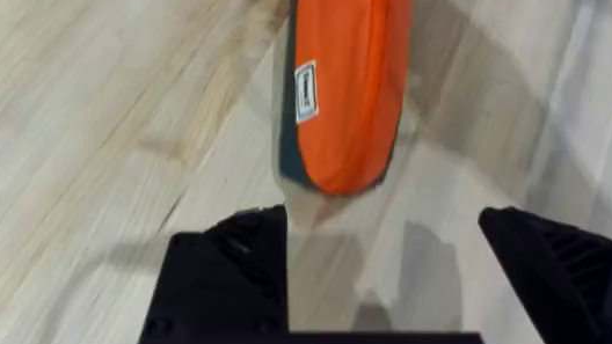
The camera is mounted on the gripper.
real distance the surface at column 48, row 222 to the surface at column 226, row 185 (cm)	11.8
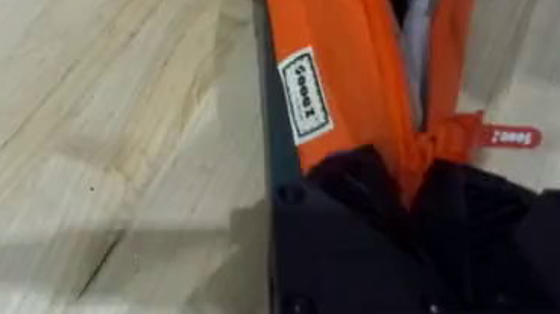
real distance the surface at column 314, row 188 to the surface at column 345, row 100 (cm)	4.6
